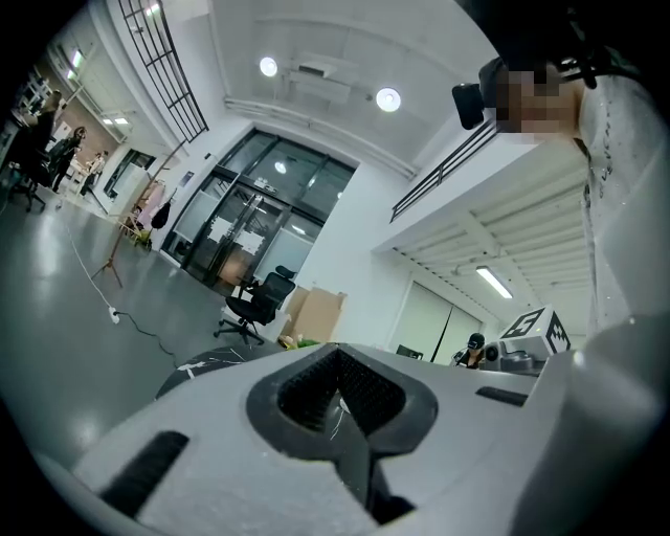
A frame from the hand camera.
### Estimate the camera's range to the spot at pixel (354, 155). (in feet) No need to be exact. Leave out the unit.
12

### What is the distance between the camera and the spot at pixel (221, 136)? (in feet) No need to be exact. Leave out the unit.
10

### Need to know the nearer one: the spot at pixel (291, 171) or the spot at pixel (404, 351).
spot at pixel (404, 351)

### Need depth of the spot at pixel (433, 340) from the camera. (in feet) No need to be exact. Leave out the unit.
12

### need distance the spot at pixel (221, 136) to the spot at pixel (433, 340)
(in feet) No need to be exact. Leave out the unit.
26

